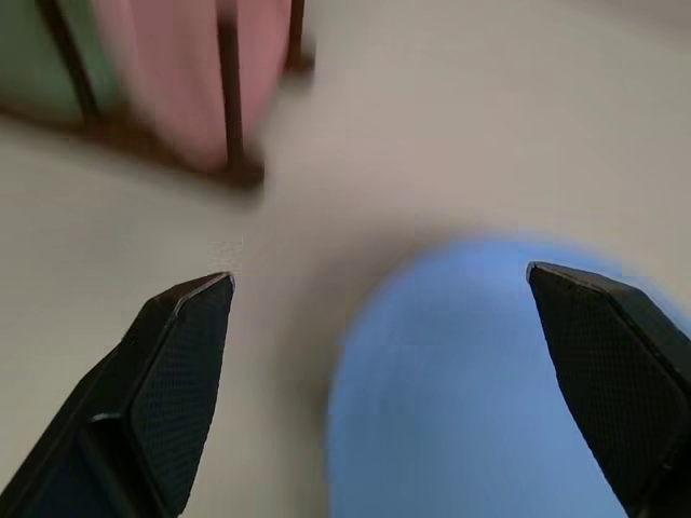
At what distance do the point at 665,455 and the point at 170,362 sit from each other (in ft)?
0.246

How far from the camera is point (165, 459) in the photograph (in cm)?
6.5

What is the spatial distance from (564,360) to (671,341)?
0.083 ft

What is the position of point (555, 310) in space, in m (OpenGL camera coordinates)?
(0.046, -0.011, -0.090)

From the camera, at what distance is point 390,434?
0.175 meters

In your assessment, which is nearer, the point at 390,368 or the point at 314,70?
the point at 390,368

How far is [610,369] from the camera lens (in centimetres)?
7.2

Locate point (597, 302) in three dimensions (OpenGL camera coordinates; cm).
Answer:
(4.5, -0.8, -7.5)

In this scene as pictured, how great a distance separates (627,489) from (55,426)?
0.086 meters

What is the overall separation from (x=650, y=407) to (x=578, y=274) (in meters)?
0.031

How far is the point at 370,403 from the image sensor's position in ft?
0.587

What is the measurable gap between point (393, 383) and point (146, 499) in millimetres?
133

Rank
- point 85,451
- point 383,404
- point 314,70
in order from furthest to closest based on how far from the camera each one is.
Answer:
point 314,70 > point 383,404 > point 85,451

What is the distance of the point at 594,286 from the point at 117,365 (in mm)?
81

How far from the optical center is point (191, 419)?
74 millimetres

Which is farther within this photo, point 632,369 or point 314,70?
point 314,70

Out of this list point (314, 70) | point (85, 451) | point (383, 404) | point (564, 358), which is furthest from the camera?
point (314, 70)

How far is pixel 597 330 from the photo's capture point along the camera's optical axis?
7.5cm

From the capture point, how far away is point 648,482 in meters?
0.063

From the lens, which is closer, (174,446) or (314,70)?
(174,446)

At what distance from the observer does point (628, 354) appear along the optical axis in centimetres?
6.7

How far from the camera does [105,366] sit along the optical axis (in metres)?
0.063

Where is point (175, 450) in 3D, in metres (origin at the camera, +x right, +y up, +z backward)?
(-0.026, -0.031, -0.068)
